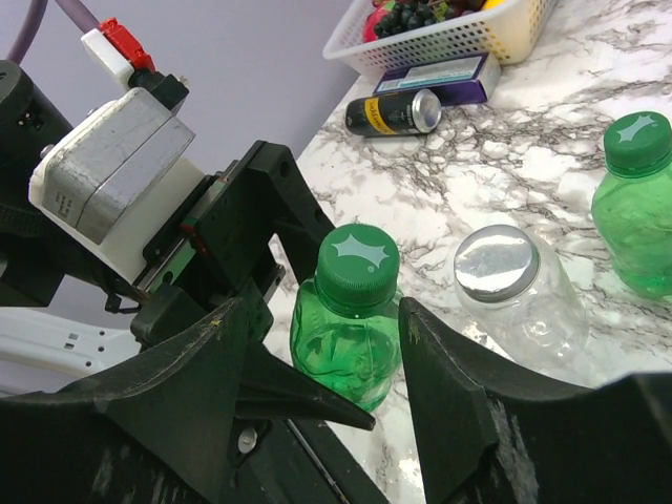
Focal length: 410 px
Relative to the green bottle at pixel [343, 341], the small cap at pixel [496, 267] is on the right in the image.
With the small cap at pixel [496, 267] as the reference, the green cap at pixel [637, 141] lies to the right in the picture.
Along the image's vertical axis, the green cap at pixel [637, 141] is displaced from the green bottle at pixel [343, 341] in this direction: up.
